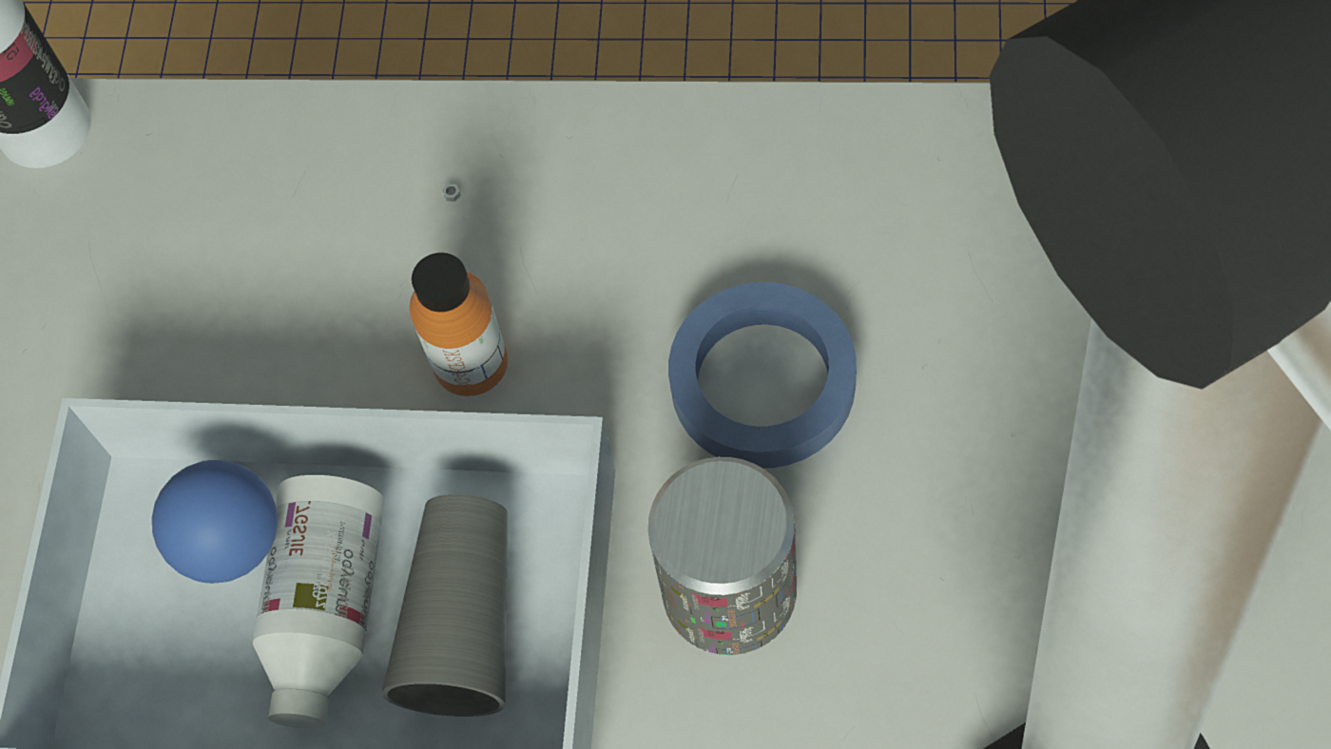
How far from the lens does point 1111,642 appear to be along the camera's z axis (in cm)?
61.2

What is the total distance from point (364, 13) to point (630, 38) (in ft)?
0.95

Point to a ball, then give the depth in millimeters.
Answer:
[214,521], 1010 millimeters

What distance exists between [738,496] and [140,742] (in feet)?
1.18

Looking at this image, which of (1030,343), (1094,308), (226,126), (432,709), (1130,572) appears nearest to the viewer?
(1094,308)

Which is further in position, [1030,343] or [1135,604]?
[1030,343]

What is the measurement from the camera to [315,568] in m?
1.03

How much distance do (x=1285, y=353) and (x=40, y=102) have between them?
934 millimetres

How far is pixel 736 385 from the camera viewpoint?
1.13m

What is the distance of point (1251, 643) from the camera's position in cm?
104.3

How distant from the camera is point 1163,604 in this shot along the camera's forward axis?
573 mm

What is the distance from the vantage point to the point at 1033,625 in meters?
1.06

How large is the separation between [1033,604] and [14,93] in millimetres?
664

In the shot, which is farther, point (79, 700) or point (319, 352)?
point (319, 352)

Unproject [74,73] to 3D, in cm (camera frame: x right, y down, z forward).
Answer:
(-62.9, -32.0, 207.2)

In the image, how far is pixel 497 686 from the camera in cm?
101.5

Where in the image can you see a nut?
(451,188)

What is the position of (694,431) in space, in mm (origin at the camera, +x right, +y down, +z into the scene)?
(16, 32, 1101)

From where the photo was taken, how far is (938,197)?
3.852ft
